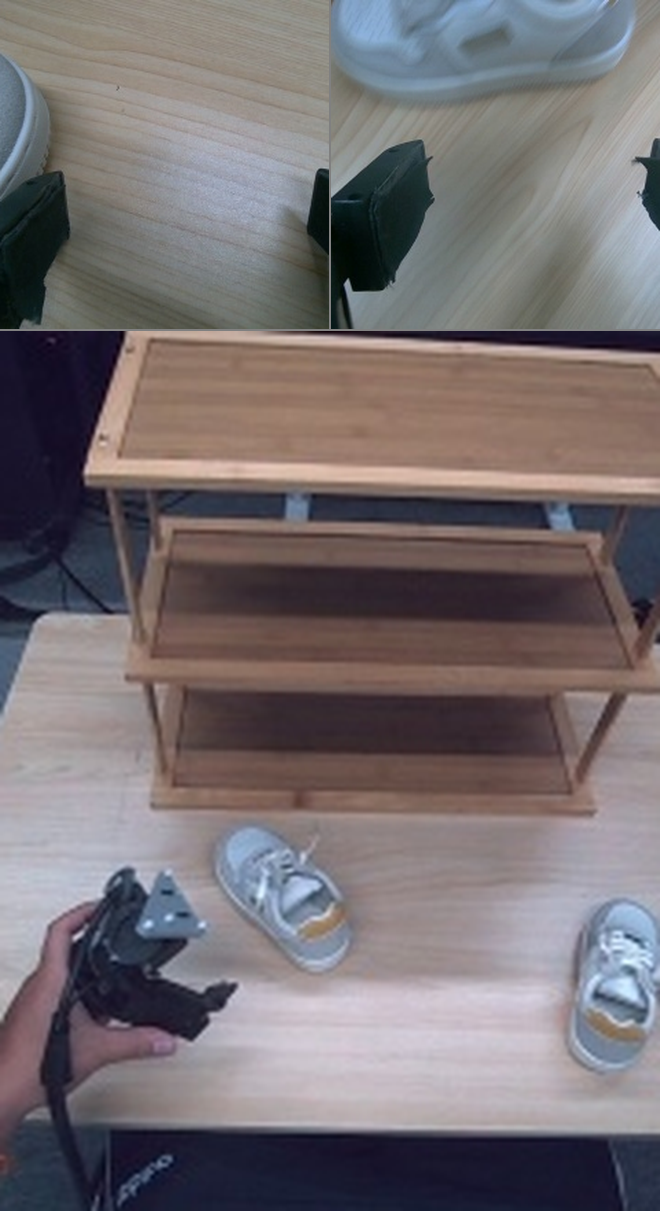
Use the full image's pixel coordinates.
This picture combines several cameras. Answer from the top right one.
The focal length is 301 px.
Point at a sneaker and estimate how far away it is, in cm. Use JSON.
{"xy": [480, 42], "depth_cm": 14.3}
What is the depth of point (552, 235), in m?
0.150
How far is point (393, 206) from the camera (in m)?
0.078
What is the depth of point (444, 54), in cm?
14.6
